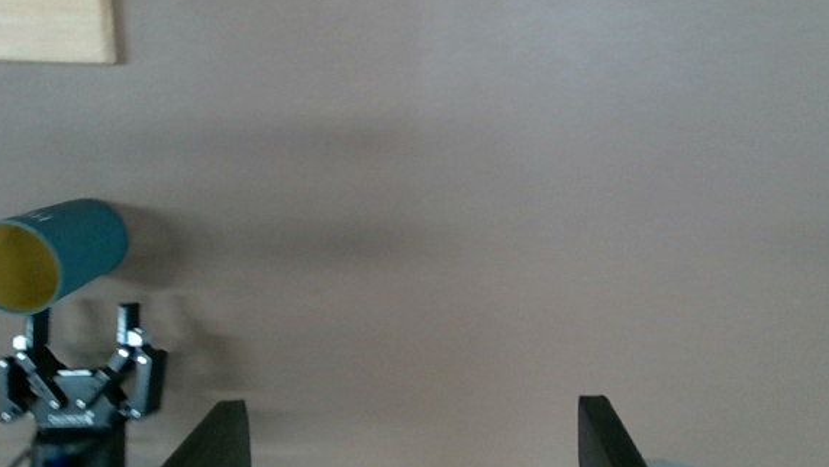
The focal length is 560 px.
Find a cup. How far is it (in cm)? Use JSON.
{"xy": [23, 273], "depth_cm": 49.7}
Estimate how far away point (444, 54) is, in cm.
49.6
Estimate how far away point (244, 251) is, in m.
0.55
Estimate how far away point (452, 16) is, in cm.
48.8
